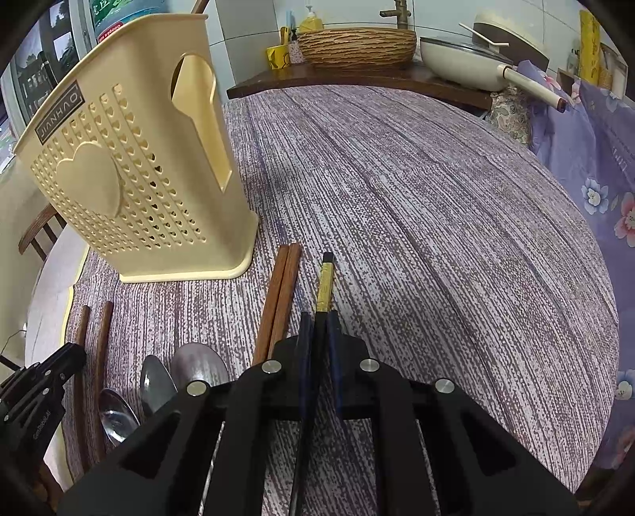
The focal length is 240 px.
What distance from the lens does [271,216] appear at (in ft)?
0.61

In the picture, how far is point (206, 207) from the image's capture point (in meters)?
0.11

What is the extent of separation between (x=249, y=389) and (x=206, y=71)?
0.14 metres

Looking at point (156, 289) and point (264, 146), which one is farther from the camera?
point (264, 146)

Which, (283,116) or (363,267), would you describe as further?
(283,116)

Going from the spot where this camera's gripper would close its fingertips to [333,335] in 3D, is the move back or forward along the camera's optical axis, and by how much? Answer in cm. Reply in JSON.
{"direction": "back", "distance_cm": 3.4}

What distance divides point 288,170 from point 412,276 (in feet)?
0.50

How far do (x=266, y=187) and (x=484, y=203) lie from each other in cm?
19.6

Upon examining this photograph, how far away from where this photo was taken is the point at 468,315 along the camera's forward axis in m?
0.12

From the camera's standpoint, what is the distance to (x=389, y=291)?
0.14m

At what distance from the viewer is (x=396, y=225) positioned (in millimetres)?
167

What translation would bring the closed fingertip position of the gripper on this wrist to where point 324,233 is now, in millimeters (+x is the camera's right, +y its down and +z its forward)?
(4, -52, 40)

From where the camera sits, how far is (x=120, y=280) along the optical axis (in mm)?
165

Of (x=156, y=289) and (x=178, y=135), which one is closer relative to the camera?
(x=178, y=135)

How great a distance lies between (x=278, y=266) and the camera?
0.15 m

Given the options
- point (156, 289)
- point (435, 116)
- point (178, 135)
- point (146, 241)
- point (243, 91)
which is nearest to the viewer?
point (178, 135)

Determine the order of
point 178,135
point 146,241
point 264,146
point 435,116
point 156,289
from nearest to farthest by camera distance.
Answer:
point 178,135 → point 146,241 → point 156,289 → point 264,146 → point 435,116

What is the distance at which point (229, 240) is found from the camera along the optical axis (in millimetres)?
139

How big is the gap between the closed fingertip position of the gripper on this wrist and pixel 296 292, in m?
0.03

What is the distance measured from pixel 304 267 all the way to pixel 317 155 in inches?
5.30

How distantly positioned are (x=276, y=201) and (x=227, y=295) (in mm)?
89

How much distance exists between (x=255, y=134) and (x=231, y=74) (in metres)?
0.60

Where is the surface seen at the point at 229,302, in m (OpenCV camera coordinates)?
(-0.055, 0.028, 0.143)

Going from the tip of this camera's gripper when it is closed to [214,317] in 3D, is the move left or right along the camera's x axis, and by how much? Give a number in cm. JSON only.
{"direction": "left", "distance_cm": 6.5}

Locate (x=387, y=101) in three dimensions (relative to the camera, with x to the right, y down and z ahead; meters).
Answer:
(0.118, -0.262, 0.338)

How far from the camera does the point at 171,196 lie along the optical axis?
0.10 m

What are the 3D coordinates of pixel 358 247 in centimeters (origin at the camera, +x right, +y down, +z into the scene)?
(2.7, -0.6, 15.8)
